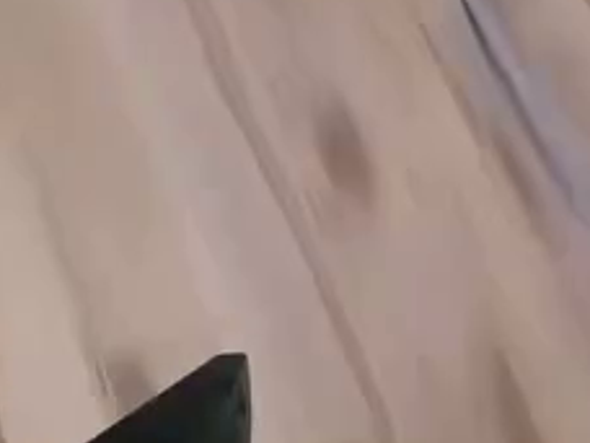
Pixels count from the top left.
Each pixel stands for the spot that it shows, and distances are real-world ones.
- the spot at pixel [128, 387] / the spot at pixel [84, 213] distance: 0.069m
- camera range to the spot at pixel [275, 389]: 0.294m
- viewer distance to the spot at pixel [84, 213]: 0.326m
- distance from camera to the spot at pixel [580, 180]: 0.292m
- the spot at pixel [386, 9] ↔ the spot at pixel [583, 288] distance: 0.130m
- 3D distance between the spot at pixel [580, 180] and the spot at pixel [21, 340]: 0.212m
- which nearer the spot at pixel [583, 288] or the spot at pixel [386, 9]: the spot at pixel [583, 288]
